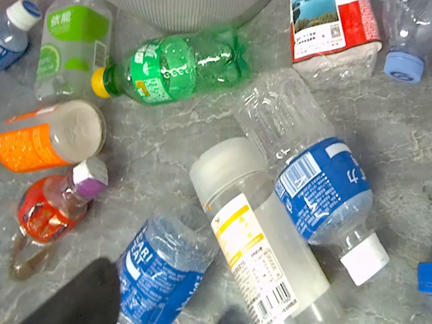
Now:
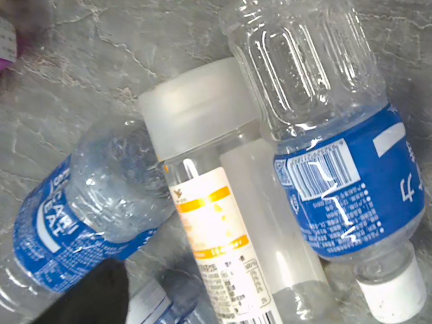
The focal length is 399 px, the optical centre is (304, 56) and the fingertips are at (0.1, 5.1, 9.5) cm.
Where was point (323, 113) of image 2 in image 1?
[295, 143]
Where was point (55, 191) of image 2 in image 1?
[138, 237]
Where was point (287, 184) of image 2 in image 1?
[282, 193]
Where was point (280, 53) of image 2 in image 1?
[266, 115]
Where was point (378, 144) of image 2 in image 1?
[329, 151]
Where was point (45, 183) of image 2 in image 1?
[131, 242]
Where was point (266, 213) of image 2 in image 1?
[275, 226]
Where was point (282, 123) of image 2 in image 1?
[274, 154]
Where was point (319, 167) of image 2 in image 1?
[297, 171]
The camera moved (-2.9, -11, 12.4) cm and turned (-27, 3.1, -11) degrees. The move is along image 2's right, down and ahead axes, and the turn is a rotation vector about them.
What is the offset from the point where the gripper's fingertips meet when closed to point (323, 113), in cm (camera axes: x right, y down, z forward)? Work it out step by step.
Same point in image 1: (295, 143)
Lens distortion: small
Without the rotation = (295, 143) rotated by (27, -3.1, 11) degrees = (275, -53)
Parallax in y = -53 - 113 = -166 px
Pixels from centre = -53 - 56 = -109 px
Depth = (focal length * move down - pixels from centre * move ahead) / parallax = (399 * (-11) - (-109) * 12.4) / (-166) = (-4389 - (-1351.6)) / (-166) = -3037.4 / (-166) = 18.3 cm
Right of the camera = (x - centre x) * depth / focal length = (323 - 304) * 18.3 / 399 = 0.9 cm
Down from the camera = (y - centre y) * depth / focal length = (113 - 56) * 18.3 / 399 = 2.6 cm
Offset = (right, down, depth) - fingertips = (0.9, 2.6, 18.3) - (0.1, 5.1, 9.5) = (0.8, -2.5, 8.8) cm
Between the fingers? no
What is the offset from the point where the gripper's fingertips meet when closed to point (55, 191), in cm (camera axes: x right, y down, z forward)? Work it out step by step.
Same point in image 1: (138, 237)
Lens distortion: small
Without the rotation = (138, 237) rotated by (27, -3.1, 11) degrees = (113, 6)
Parallax in y = 6 - 191 = -185 px
Pixels from centre = 6 - 56 = -50 px
Depth = (focal length * move down - pixels from centre * move ahead) / parallax = (399 * (-11) - (-50) * 12.4) / (-185) = (-4389 - (-620)) / (-185) = -3769 / (-185) = 20.4 cm
Right of the camera: about -12.7 cm
Down from the camera: about 6.5 cm
Offset = (right, down, depth) - fingertips = (-12.7, 6.5, 20.4) - (0.1, 5.1, 9.5) = (-12.8, 1.4, 10.9) cm
Between the fingers? no
